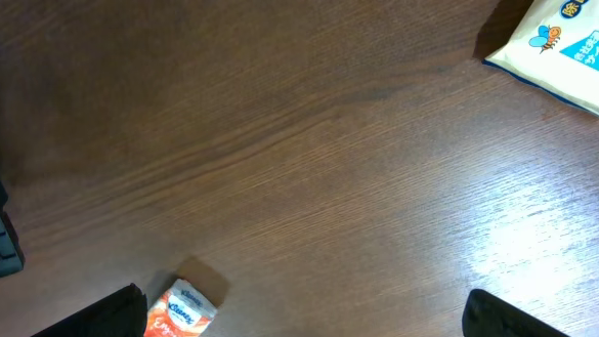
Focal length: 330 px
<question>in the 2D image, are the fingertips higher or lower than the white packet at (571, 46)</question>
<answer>The fingertips are lower in the 2D image.</answer>
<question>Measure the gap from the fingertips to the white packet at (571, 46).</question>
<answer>The gap is 275 mm.</answer>
